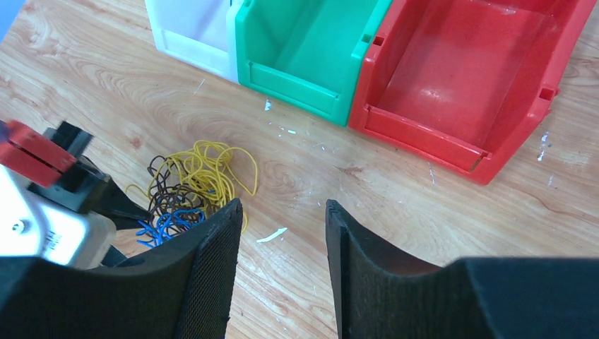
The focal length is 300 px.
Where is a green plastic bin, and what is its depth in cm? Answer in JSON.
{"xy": [304, 38], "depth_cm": 32.9}
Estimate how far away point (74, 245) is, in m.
0.117
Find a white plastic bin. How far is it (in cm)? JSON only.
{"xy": [192, 24], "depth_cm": 36.5}
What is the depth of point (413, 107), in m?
0.284
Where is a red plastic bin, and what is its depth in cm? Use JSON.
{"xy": [465, 63], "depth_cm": 27.9}
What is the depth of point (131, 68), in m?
0.395
